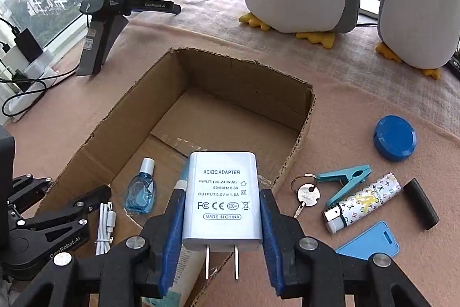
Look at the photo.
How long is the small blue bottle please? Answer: ~0.057 m
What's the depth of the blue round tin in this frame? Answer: ~0.206 m
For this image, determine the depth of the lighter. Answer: ~0.184 m
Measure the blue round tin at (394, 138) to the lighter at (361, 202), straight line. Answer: ~0.079 m
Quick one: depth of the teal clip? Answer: ~0.206 m
